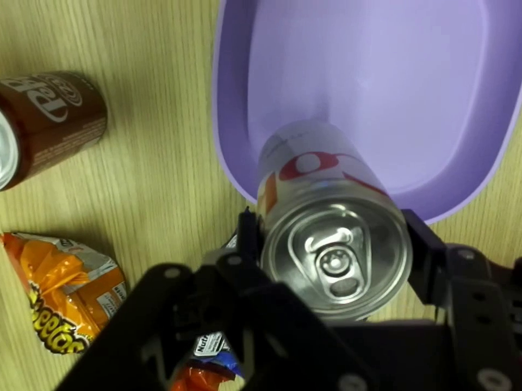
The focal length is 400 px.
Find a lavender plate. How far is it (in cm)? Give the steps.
Pixel: (405, 69)
Edge pixels: (212, 111), (518, 111)
Size in the image = 518 - 212 = 306 px
Real size: about 18.4 cm
Depth = focal length * real size / size in the image = 400 * 18.4 / 306 = 24.1 cm
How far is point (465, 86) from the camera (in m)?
0.261
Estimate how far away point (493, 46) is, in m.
0.248
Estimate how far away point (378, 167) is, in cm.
28.3
